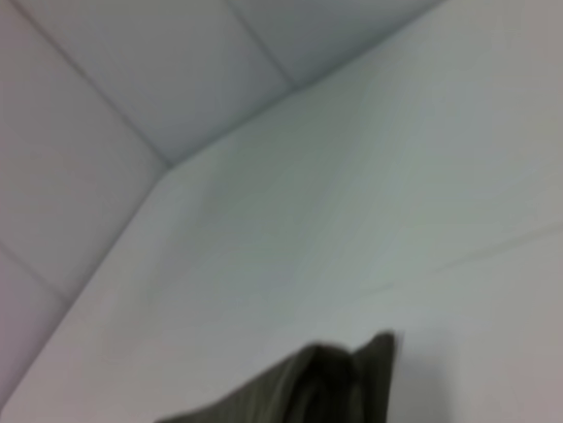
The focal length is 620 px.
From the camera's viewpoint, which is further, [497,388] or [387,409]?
[387,409]

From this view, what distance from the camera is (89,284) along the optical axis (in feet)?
3.654

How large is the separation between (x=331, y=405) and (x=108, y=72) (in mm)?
968

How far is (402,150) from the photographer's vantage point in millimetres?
669

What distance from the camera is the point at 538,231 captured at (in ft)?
1.428

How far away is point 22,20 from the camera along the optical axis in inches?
46.78

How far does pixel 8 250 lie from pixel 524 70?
2.768ft

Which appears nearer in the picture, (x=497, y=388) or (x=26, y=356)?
(x=497, y=388)

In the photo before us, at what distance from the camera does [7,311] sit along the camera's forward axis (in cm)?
102.3

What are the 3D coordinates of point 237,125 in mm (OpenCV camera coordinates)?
(-85, -168, 1218)

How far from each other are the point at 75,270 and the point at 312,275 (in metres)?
0.663

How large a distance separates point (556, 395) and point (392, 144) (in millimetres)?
402

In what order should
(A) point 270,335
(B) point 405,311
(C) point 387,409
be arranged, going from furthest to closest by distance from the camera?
(A) point 270,335
(B) point 405,311
(C) point 387,409

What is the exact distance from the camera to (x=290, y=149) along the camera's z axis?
921 millimetres

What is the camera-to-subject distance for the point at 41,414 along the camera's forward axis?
2.686 feet

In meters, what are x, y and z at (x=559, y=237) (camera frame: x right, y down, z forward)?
(0.186, 0.018, 0.418)

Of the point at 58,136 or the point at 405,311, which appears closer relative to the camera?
the point at 405,311

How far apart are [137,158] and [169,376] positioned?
0.731 metres

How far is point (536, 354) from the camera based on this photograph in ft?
1.189

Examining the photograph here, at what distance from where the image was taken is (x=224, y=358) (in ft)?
1.987

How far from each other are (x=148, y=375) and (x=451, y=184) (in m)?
0.381

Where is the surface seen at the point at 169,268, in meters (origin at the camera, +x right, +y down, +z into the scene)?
(-0.159, 0.081, 0.897)

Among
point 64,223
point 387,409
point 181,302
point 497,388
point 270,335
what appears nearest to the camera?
point 497,388
